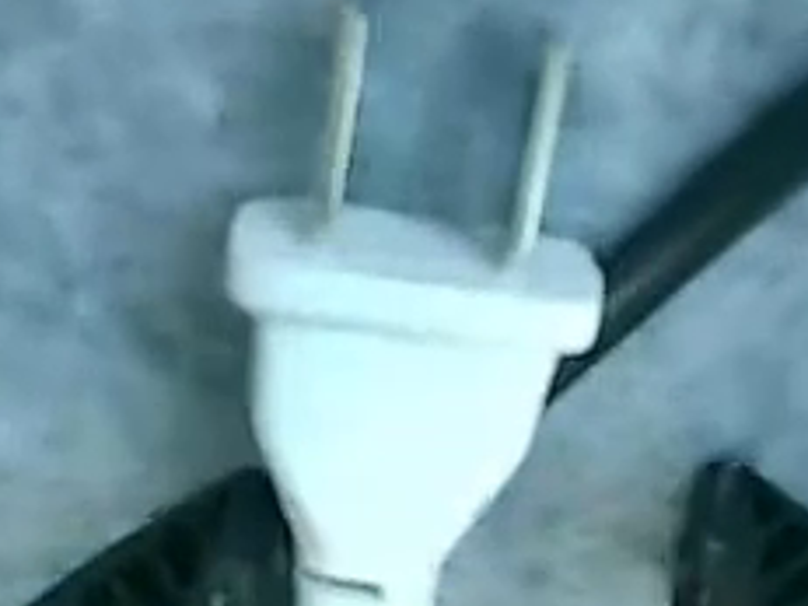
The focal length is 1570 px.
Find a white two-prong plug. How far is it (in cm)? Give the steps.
Position in the image: (414, 341)
Endpoints: (252, 402), (555, 366)
Size in pixels = sqrt((555 - 252)^2 + (402 - 366)^2) = 305 px
True size ≈ 2.0 cm
Distance from the camera = focal length * true size / size in pixels = 1570 * 2.0 / 305 = 10.3 cm
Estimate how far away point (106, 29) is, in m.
0.103
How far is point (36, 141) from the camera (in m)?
0.107
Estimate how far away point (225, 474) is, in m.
0.118
